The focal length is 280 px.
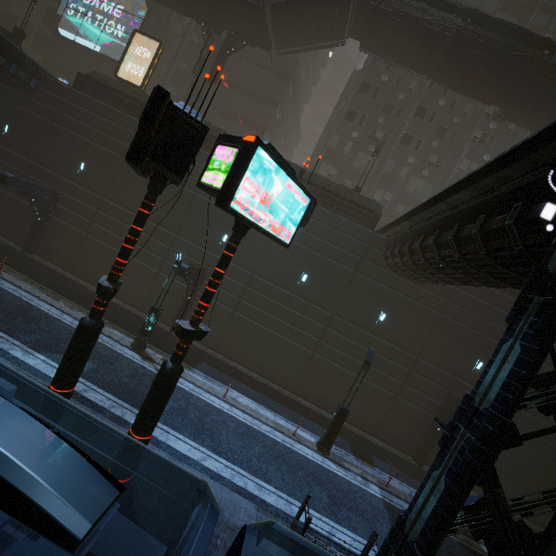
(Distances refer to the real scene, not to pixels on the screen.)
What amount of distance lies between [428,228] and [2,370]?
650 inches

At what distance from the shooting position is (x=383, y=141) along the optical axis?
2898 centimetres

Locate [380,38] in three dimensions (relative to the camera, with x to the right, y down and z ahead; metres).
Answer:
(7.87, -18.29, 21.25)

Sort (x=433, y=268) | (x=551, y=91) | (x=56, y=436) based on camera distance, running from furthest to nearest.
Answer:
(x=551, y=91) > (x=433, y=268) > (x=56, y=436)

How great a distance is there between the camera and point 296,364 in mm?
18688

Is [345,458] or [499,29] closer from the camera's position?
[345,458]

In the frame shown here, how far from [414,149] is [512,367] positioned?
91.1ft

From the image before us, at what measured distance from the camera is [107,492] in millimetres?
2371

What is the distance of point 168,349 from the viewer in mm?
16219

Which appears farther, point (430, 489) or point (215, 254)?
point (215, 254)

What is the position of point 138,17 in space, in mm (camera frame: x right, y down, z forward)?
(-15133, -28239, 30172)

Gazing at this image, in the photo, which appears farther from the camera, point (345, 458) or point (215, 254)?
point (215, 254)

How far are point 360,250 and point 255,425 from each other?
39.0 ft

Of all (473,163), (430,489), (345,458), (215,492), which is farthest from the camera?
(473,163)

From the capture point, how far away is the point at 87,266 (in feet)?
65.6

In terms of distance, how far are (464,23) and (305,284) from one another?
19.9 metres

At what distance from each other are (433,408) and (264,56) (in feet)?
117

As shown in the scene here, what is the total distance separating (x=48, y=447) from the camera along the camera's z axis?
2.37 metres

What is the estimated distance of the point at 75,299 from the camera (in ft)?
54.5

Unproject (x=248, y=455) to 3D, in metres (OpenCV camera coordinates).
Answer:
(-1.19, 7.05, 11.04)

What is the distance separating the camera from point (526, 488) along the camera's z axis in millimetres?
17438

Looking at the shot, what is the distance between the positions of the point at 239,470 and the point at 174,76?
36459 millimetres

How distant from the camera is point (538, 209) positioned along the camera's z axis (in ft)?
19.8
